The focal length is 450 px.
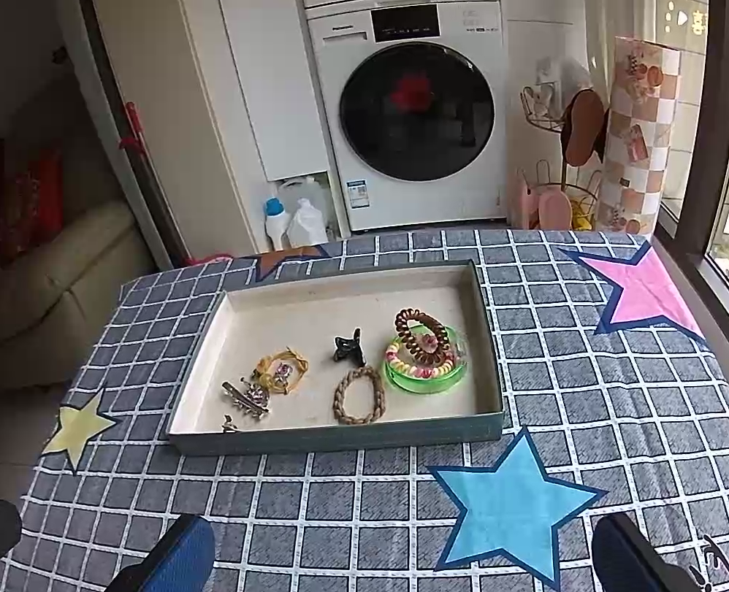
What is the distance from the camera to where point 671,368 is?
36.0 centimetres

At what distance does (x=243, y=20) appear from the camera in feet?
4.076

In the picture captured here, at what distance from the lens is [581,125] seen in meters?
1.107

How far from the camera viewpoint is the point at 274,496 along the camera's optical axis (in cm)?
33.3

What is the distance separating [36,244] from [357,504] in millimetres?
1701

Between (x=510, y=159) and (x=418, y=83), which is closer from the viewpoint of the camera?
(x=418, y=83)

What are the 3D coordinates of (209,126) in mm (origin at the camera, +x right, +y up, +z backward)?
(-440, 499, -1172)

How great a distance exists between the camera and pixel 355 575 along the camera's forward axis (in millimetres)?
270

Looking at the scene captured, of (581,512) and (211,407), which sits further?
(211,407)

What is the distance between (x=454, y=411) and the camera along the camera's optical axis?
36.6 cm

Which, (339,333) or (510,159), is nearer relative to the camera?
(339,333)

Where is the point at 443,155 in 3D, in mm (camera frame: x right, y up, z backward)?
(256, 484, -1464)

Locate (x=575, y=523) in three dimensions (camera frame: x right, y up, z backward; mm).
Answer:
(152, -159, -267)

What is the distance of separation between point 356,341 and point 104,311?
1.145 m

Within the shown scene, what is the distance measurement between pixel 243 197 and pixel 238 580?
1.242 meters

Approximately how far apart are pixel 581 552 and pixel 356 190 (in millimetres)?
1484

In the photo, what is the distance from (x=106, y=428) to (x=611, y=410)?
1.696 ft

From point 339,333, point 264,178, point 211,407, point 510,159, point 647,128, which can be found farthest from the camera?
point 264,178

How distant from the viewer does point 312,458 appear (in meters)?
0.356

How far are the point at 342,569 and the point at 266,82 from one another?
148.6 cm

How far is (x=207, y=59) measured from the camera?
113.3 cm

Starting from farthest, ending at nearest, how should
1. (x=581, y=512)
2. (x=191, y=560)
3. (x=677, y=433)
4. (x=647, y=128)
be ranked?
(x=647, y=128), (x=677, y=433), (x=581, y=512), (x=191, y=560)

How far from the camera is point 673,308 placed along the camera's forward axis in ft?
1.397
